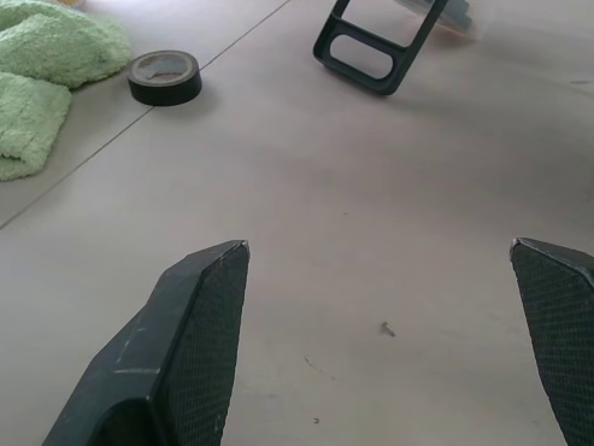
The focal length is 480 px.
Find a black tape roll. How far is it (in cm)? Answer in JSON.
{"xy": [163, 78], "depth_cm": 33.0}
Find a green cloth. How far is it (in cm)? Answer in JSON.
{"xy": [29, 48], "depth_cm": 30.2}
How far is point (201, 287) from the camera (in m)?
0.07
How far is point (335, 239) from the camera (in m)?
0.25
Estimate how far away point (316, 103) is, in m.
0.34
